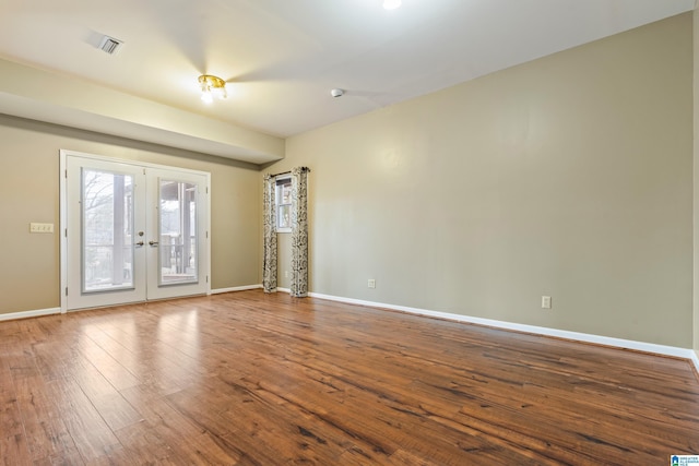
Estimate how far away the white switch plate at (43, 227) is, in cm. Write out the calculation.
Endpoints: (29, 227), (54, 228)
Physical size ≈ 32.2 cm
Size in pixels = √((54 - 29)² + (228 - 227)²) = 25 px
Focal length ≈ 320 px
Distance from the camera = focal length · physical size / size in pixels = 320 · 32.2 / 25 = 412.2 cm
